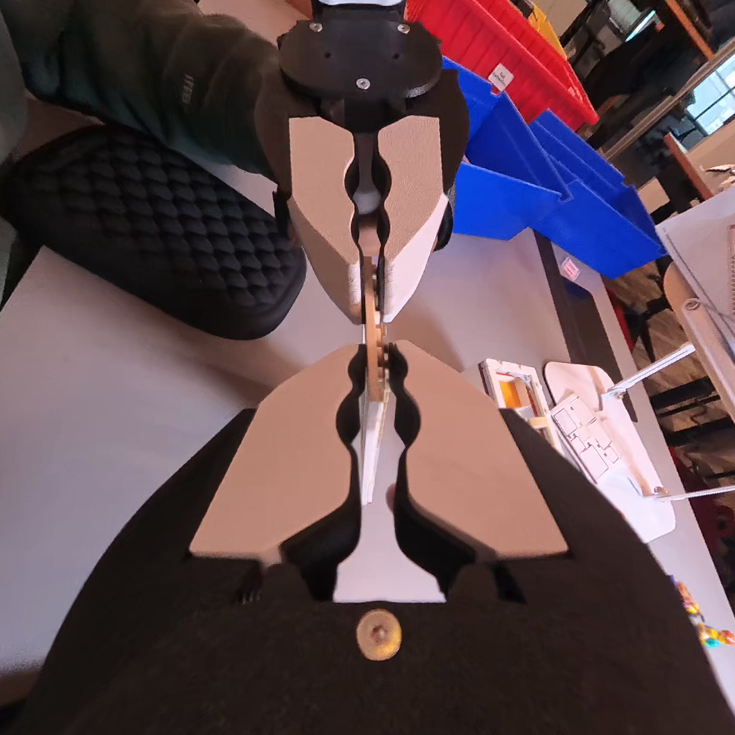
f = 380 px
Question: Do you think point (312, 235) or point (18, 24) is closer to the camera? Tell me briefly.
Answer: It's point (312, 235).

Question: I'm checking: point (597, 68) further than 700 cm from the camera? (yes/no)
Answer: no

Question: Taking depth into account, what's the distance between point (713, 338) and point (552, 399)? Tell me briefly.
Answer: Just about 16.2 cm.

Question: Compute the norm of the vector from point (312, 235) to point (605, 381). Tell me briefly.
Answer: Somewhere around 54.1 cm.

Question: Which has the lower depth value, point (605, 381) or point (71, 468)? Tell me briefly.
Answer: Point (71, 468) is in front.

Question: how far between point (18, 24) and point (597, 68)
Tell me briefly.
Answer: Estimated: 402.0 cm.

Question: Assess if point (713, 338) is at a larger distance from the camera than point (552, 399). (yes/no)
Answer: no

